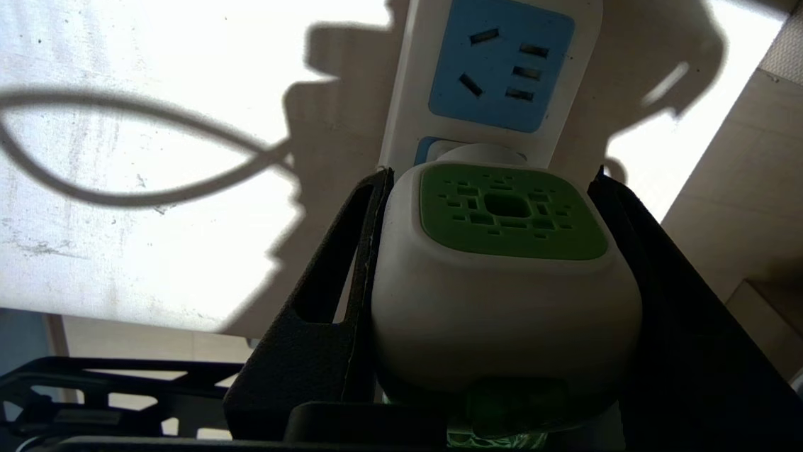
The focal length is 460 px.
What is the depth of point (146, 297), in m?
0.205
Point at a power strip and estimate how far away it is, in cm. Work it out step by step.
Pixel: (505, 2)
Endpoints: (403, 42), (582, 77)
Size in pixels = √((582 - 403)² + (77 - 42)²) = 182 px
True size ≈ 4.9 cm
Distance from the camera = focal length · true size / size in pixels = 460 · 4.9 / 182 = 12.4 cm
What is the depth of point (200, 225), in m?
0.187
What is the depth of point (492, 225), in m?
0.081
